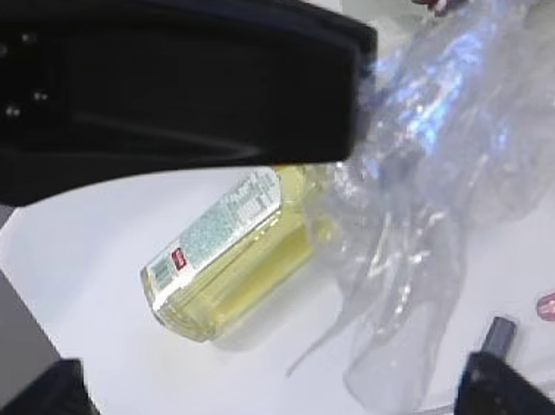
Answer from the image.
- camera range gap the surface at column 102, row 398 over the surface at column 18, row 82: 0.434 metres.
- camera distance the surface at column 342, row 367 minus the surface at column 256, row 126: 0.308 metres.
- sensor-to-surface at column 511, row 399 distance: 0.099 metres.
